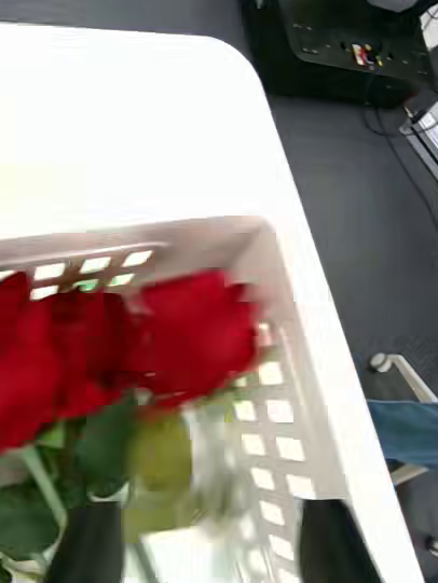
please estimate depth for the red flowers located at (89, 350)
Maybe 21.9 cm.
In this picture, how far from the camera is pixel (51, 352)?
20.2 cm.
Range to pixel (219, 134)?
Its depth is about 38.8 cm.
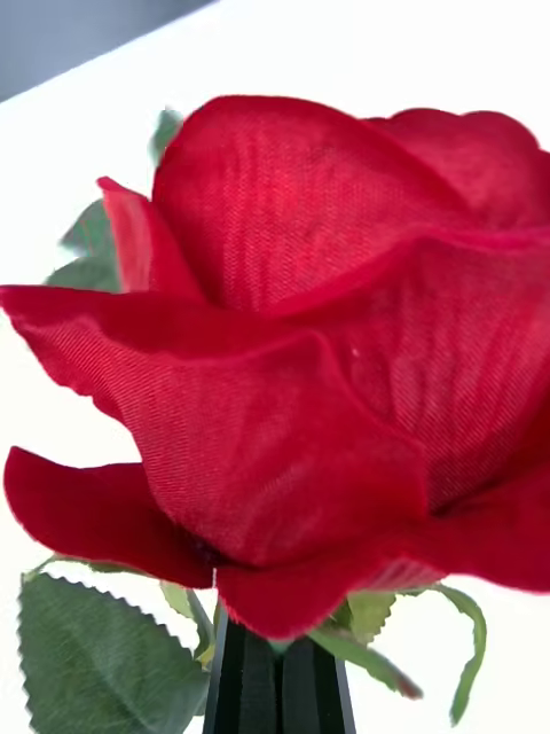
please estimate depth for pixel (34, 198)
Maybe 26.3 cm.
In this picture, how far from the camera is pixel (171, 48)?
25.1 cm.
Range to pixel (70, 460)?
Its depth is about 26.4 cm.
